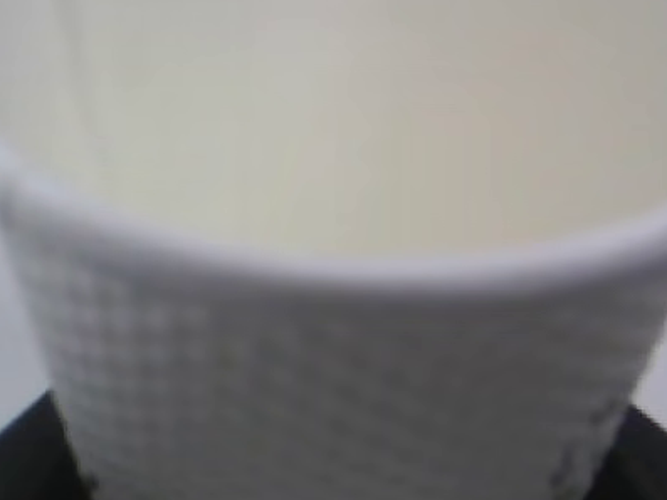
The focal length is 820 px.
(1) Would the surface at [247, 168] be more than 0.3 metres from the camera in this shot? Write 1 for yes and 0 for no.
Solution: 0
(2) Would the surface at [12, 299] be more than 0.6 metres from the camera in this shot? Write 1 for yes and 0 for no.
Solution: 0
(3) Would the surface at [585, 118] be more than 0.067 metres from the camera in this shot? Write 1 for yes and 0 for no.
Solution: 1
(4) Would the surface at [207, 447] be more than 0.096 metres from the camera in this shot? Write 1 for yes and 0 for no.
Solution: 0
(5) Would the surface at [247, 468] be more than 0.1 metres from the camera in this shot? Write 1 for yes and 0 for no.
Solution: 0
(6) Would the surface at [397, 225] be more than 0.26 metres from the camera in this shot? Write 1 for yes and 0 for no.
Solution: 0
